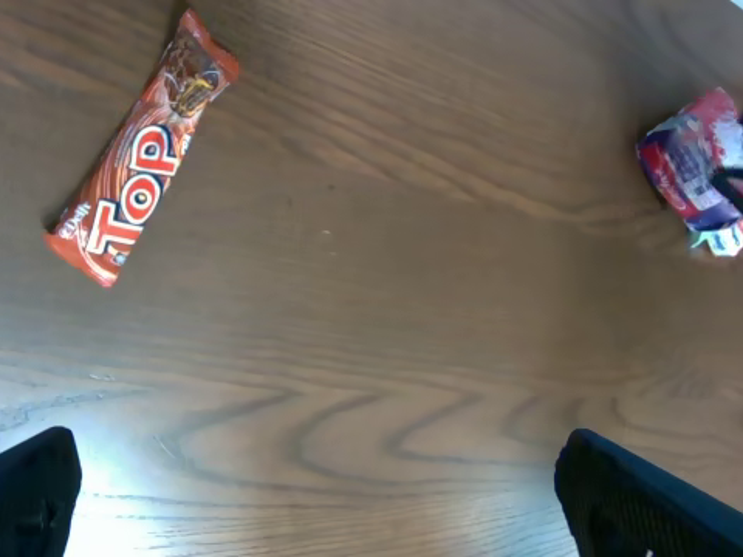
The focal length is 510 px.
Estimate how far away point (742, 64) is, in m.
0.67
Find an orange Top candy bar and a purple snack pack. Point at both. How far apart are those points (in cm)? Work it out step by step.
Orange Top candy bar: at (101, 223), depth: about 30.2 cm
Purple snack pack: at (700, 144), depth: about 53.1 cm
Offset across the image: about 55.0 cm
Depth offset = 53.1 - 30.2 = 22.9 cm
Straight-line distance = sqrt(offset across the image^2 + depth offset^2) = sqrt(55.0^2 + 22.9^2) = 59.6 cm
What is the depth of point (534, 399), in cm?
51.5
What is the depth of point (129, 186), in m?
0.31
